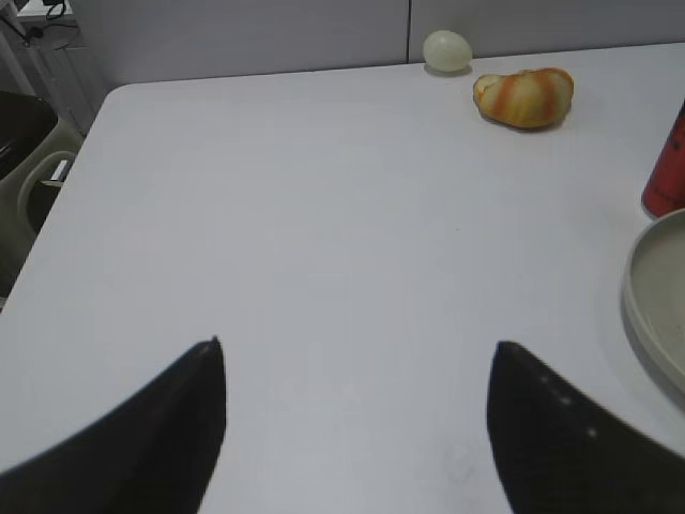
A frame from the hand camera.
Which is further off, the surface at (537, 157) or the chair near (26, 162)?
The chair near (26, 162).
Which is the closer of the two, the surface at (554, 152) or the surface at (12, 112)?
The surface at (554, 152).
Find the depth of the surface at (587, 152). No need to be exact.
550 mm.
